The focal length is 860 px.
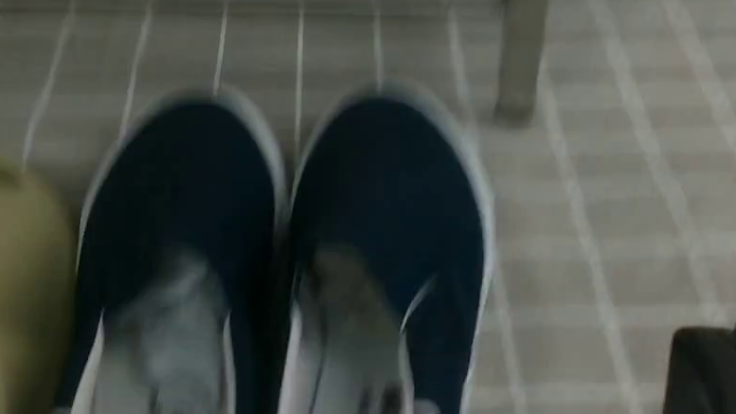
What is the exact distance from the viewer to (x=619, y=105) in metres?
0.51

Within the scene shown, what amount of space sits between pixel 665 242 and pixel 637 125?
9.2cm

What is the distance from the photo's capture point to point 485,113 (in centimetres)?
50.3

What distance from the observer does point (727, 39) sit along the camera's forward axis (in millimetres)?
551

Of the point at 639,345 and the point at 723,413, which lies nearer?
the point at 723,413

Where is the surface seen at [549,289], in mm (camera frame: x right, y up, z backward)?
(86, -39, -409)

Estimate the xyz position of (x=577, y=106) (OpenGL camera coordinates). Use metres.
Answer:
(0.124, 0.059, -0.506)

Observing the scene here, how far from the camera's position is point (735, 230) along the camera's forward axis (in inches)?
17.16

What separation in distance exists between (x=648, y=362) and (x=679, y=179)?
0.414ft

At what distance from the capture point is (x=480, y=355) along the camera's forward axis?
15.08 inches

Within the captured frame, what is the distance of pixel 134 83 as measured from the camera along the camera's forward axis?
20.69 inches

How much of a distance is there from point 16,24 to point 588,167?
37.9cm

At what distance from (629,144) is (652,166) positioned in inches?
0.79

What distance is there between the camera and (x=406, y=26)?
1.855ft

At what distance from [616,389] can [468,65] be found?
0.783ft

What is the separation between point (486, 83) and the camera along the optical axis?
52.3 cm

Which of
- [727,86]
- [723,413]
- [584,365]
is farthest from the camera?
[727,86]

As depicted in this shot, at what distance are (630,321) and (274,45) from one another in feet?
0.94

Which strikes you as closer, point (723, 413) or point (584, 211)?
point (723, 413)

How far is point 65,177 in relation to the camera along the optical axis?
47.3 centimetres

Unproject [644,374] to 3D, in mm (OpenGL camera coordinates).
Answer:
(120, -73, -374)

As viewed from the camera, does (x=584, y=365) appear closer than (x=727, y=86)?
Yes

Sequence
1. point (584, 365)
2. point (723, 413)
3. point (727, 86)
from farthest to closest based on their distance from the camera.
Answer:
1. point (727, 86)
2. point (584, 365)
3. point (723, 413)
